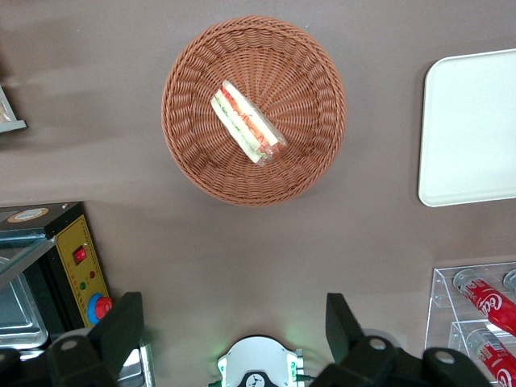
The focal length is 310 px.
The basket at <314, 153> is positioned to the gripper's right.
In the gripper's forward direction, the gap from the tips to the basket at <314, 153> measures 391 mm.
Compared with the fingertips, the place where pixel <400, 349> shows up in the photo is lower.
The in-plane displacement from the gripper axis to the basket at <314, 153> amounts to 107 mm to the right and 65 mm up.
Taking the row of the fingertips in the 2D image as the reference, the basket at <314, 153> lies above it.
